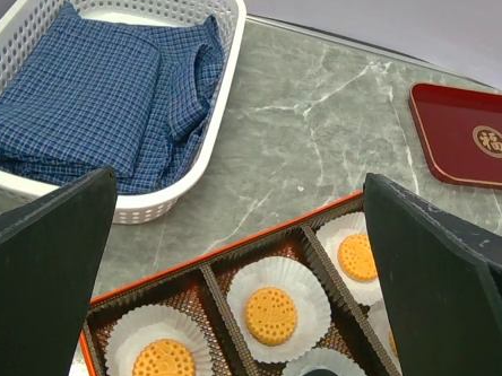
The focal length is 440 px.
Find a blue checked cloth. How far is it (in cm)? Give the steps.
Position in the image: (115, 95)
Edge pixels: (11, 83), (209, 111)
Size in pixels = √((209 - 11)² + (111 - 83)²) = 200 px
Actual size ≈ 20.3 cm
Depth = focal length · actual size / size in pixels = 440 · 20.3 / 200 = 44.7 cm
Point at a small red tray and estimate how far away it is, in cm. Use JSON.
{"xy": [487, 140], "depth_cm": 61.5}
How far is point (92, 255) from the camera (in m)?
0.130
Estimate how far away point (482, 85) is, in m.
0.717
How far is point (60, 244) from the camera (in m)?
0.109
